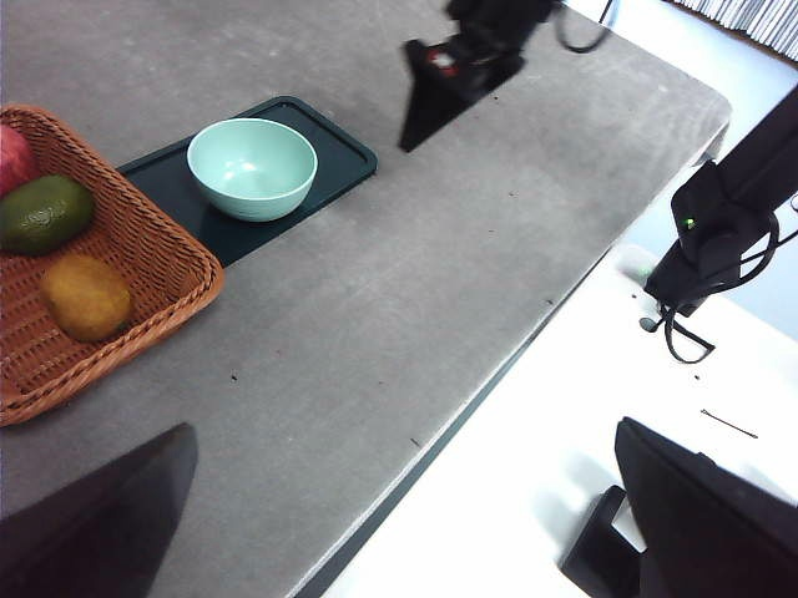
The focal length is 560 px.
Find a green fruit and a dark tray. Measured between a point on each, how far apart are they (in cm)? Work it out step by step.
Green fruit: at (45, 213), depth ≈ 46.2 cm
Dark tray: at (338, 145), depth ≈ 67.3 cm
Offset in the image plane ≈ 24.0 cm
Depth offset = 67.3 - 46.2 = 21.1 cm
Total distance = sqrt(offset in the image plane^2 + depth offset^2) = sqrt(24.0^2 + 21.1^2) = 32.0 cm
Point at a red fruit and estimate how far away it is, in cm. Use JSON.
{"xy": [13, 157], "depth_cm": 46.9}
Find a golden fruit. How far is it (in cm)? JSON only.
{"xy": [86, 295], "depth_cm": 42.4}
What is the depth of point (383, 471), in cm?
44.5
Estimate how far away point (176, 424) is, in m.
0.435
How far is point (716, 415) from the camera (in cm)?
54.3
